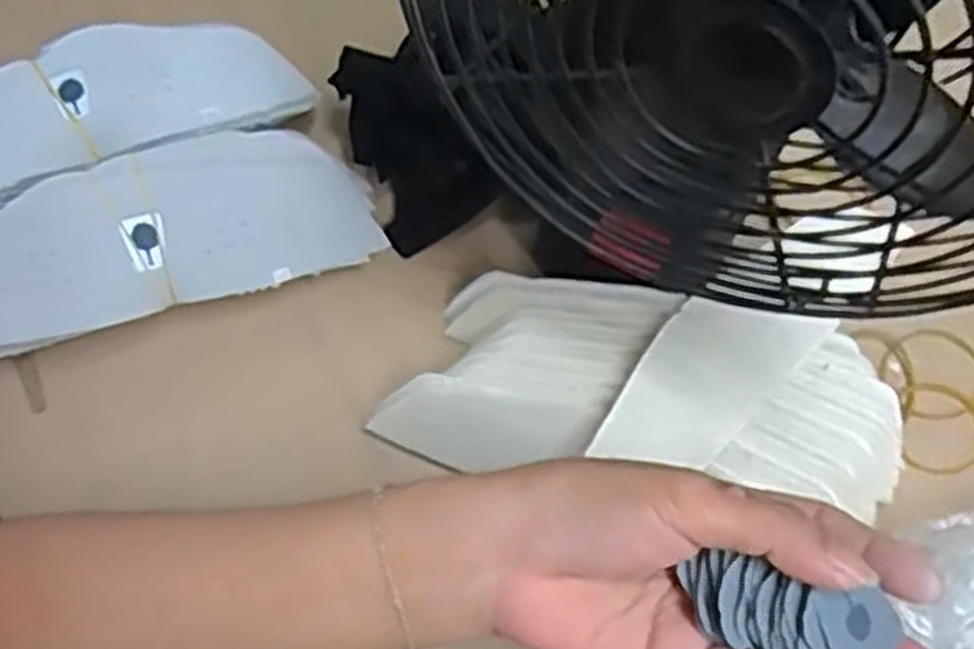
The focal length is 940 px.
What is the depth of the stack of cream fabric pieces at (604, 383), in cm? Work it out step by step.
Endpoints: (377, 406), (902, 471)
Real size: about 22.4 cm
Size in the image = sqrt((902 - 377)^2 + (471 - 406)^2) = 529 px
Distance = focal length * real size / size in the image = 940 * 22.4 / 529 = 39.8 cm
